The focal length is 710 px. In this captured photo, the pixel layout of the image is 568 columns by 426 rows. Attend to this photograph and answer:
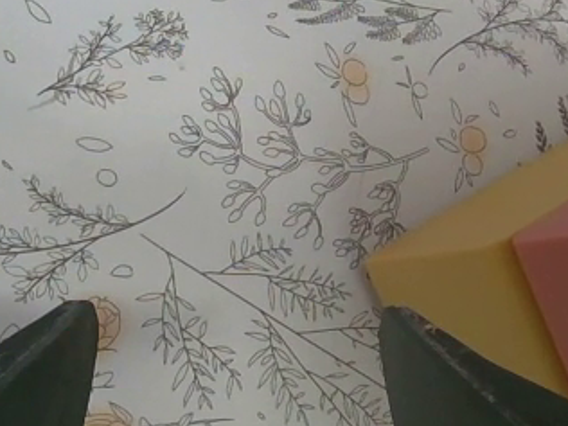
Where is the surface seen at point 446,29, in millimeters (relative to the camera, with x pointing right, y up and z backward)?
(65, 73, -289)

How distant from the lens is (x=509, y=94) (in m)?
0.30

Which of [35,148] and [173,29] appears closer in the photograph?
[35,148]

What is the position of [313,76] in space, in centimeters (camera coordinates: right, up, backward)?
(1.1, 5.0, -26.1)

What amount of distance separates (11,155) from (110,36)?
51 mm

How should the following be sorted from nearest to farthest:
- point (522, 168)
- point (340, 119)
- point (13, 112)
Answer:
point (13, 112) < point (340, 119) < point (522, 168)

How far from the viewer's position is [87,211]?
0.22 meters

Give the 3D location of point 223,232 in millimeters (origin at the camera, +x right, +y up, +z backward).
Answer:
(-21, -7, -238)

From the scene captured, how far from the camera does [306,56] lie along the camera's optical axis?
260 mm

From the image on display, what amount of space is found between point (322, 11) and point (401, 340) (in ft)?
0.54

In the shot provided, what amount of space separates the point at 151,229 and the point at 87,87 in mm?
50

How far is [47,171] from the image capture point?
21.7cm

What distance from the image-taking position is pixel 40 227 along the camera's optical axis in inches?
8.41

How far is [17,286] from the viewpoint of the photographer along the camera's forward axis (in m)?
0.21

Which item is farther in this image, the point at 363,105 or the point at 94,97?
the point at 363,105

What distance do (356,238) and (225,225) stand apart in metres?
0.05

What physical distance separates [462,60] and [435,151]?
0.04m

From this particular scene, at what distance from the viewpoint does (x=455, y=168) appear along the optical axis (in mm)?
282

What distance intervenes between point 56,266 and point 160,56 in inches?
3.08

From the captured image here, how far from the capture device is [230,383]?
233 millimetres

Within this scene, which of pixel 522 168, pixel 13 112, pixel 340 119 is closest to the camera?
pixel 13 112

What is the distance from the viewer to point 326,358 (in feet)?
0.82

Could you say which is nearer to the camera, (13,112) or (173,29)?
(13,112)
